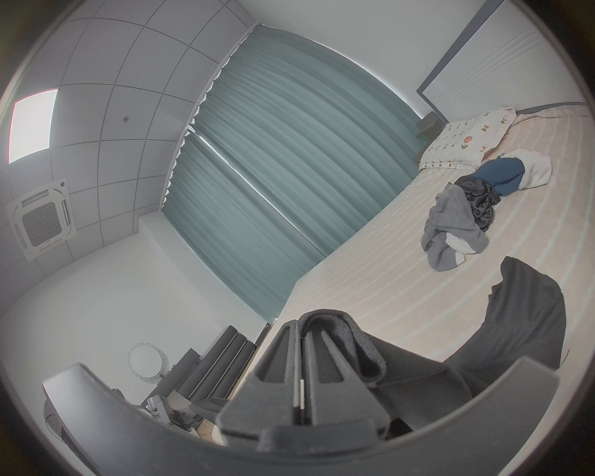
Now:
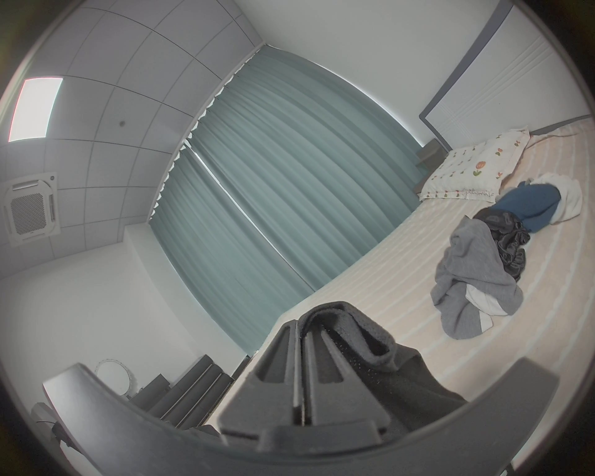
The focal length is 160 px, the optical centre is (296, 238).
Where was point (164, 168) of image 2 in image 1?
[171, 155]
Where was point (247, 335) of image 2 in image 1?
[266, 304]
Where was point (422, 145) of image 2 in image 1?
[421, 117]
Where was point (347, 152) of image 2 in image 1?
[349, 126]
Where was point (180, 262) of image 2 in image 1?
[198, 243]
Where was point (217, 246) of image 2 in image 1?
[233, 223]
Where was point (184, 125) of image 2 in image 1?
[186, 112]
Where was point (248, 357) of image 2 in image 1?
[268, 325]
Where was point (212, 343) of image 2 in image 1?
[235, 314]
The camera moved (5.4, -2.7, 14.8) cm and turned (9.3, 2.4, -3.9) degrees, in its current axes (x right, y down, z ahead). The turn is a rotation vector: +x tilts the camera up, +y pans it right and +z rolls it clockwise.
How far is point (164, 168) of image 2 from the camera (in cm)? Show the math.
Match in image 1: (171, 155)
Lens distortion: too large to triangulate
Estimated depth ~ 179.4 cm
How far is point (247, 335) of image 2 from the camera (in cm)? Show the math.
Match in image 1: (266, 304)
Lens distortion: too large to triangulate
Estimated depth ~ 198.8 cm
